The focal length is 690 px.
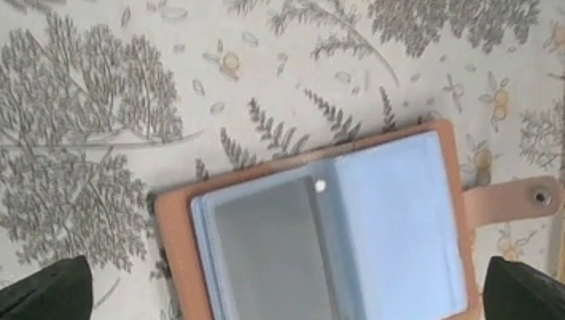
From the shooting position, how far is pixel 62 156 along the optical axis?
10.83 inches

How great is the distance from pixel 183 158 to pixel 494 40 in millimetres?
191

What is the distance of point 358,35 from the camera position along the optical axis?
0.34m

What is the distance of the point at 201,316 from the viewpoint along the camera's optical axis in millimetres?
294

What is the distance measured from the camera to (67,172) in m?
0.28

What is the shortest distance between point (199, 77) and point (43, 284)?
18.7 cm

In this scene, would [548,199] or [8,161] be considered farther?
[548,199]

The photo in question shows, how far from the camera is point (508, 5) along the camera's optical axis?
38.3cm

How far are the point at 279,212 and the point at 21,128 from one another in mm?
112

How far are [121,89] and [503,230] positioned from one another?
0.742 ft

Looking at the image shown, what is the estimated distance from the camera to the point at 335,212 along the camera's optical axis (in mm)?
319

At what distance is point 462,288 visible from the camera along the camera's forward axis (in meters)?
0.35

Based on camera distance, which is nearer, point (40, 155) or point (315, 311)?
point (40, 155)

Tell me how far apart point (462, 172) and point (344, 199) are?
8.5cm

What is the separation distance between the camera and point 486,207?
370mm

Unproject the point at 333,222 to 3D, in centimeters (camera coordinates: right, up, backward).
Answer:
(2.4, -2.9, -31.9)

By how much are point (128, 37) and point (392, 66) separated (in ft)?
0.44

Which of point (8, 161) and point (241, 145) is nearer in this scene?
point (8, 161)

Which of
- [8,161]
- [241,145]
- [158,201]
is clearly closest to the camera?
[8,161]

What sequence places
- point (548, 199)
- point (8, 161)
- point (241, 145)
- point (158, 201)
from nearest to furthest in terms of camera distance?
1. point (8, 161)
2. point (158, 201)
3. point (241, 145)
4. point (548, 199)

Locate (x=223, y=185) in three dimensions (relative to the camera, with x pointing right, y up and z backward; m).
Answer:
(-0.026, -0.012, -0.302)

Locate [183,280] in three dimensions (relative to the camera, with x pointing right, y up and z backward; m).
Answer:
(-0.042, -0.052, -0.290)

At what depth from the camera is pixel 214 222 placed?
0.950ft
